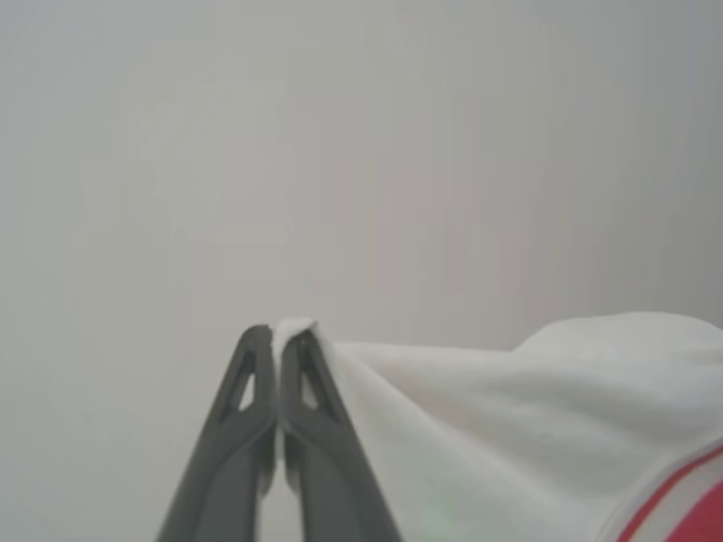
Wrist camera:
farther target (pixel (x=124, y=140), pixel (x=339, y=62)):
pixel (x=339, y=62)
viewer distance to pixel (x=533, y=270) (cm):
41.1
depth diff pixel (x=363, y=187) - pixel (x=20, y=253) (cm):
7.1
